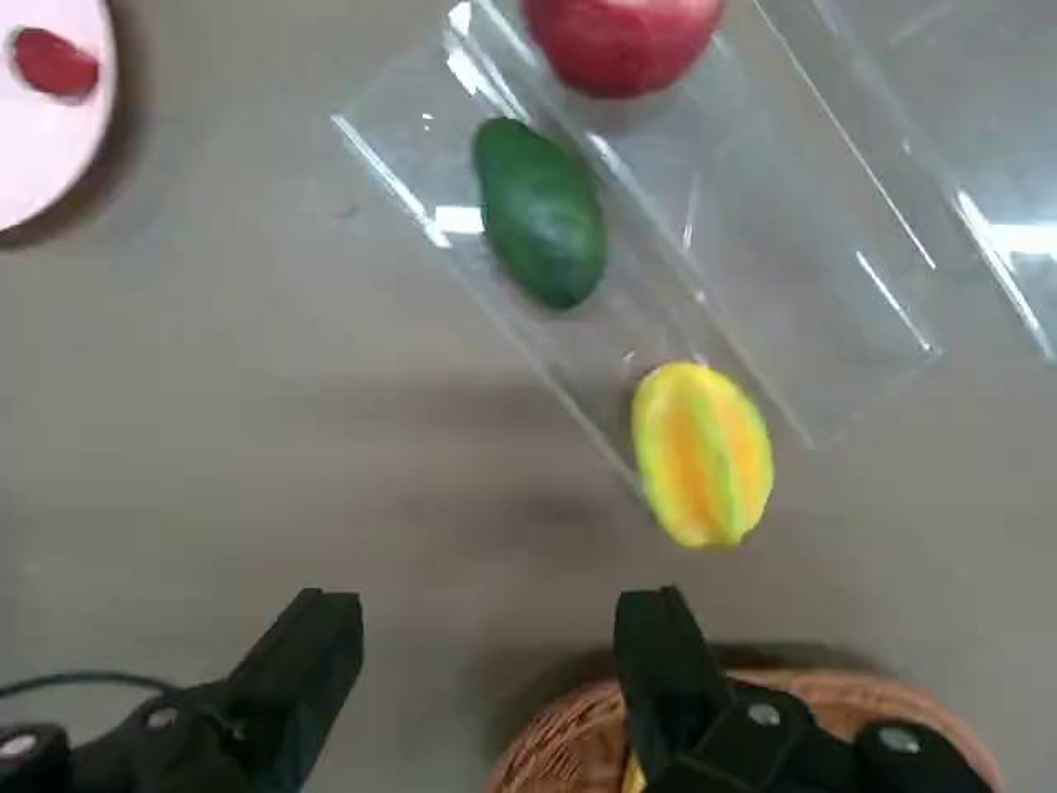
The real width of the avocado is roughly 55 mm.
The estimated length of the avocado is 90 mm.
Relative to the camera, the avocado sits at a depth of 295 mm.
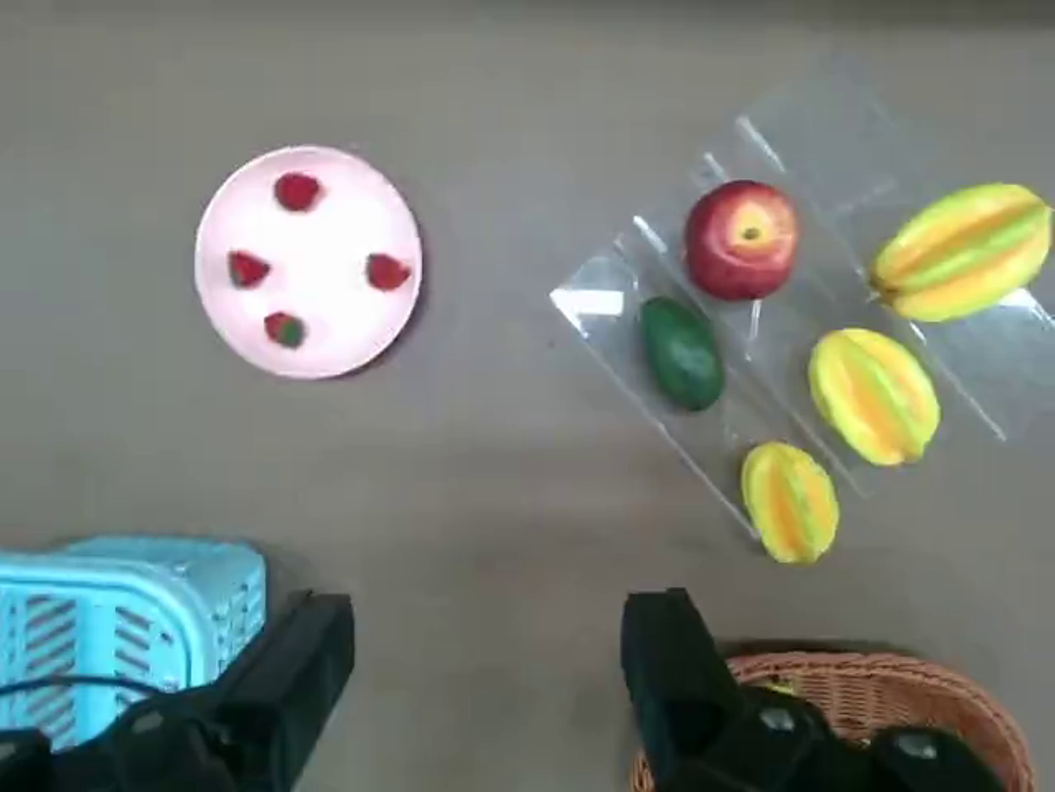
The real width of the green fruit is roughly 57 mm.
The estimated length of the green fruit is 95 mm.
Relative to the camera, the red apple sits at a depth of 414 mm.
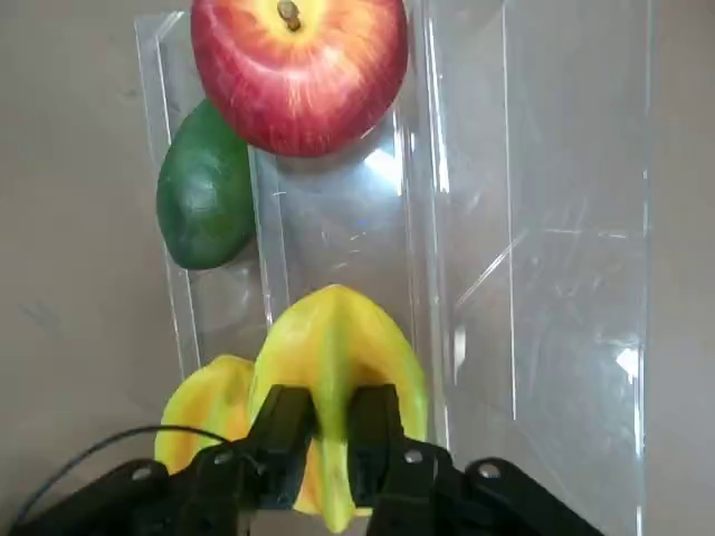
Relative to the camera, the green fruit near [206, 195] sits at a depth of 222 mm.
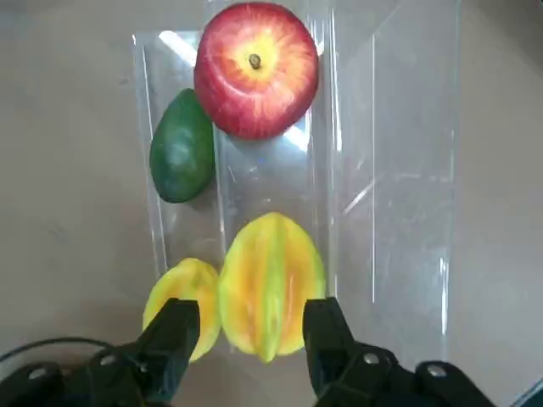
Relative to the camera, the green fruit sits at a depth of 264 mm.
